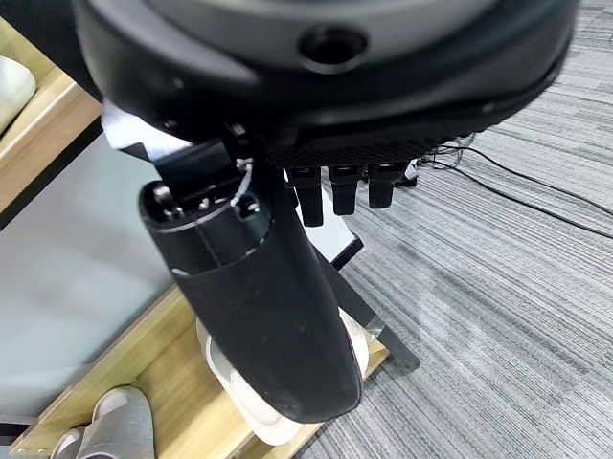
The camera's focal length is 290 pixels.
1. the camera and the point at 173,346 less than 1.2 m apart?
Yes.
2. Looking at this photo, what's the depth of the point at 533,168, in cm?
~69.0 cm.
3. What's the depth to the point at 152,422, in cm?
~44.1 cm.
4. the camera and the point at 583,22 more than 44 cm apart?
Yes.
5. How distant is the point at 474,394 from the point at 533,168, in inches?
~21.0 in.
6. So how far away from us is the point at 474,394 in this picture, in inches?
~20.9 in.
